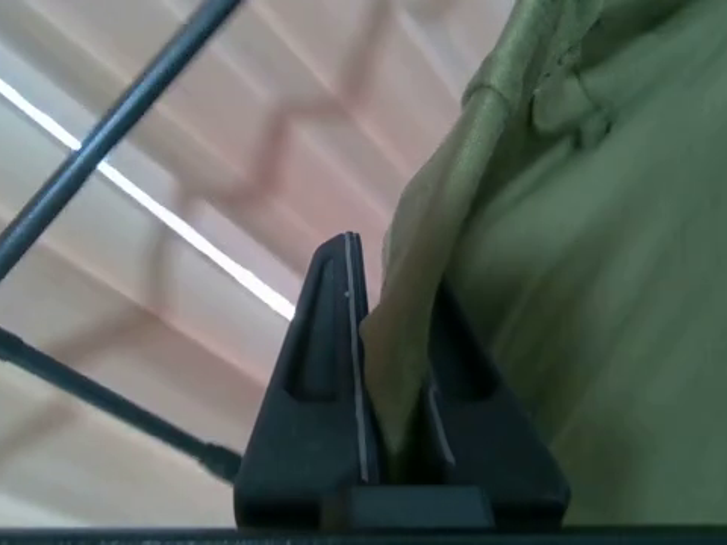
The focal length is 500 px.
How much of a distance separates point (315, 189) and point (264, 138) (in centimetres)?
9.7

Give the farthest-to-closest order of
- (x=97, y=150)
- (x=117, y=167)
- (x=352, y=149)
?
(x=352, y=149), (x=117, y=167), (x=97, y=150)

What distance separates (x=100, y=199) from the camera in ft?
1.696

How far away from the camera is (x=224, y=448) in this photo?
1.640 ft

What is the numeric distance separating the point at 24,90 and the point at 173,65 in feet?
0.715

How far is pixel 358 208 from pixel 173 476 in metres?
0.467

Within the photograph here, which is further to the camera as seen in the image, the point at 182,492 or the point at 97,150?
the point at 182,492

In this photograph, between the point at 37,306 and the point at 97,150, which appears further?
the point at 37,306

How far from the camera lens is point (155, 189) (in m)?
0.523

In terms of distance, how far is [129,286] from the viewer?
0.596m

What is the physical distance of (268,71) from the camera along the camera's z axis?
57.9 cm

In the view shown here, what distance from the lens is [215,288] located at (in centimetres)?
61.5

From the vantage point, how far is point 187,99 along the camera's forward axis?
1.829 feet

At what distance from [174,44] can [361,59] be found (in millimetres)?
324

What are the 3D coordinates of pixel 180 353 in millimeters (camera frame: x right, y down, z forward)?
(-249, 110, 657)

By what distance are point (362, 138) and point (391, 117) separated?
0.049 metres

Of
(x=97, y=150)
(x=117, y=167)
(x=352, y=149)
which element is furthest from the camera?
(x=352, y=149)

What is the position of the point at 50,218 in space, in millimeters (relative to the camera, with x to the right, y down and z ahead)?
(-237, -41, 357)

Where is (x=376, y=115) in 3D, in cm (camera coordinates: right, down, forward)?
(1.6, -21.4, 67.3)

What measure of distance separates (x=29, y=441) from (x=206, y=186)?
0.379 meters

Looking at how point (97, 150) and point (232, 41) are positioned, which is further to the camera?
point (232, 41)

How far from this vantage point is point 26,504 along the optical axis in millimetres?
573

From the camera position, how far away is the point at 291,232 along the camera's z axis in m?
0.686
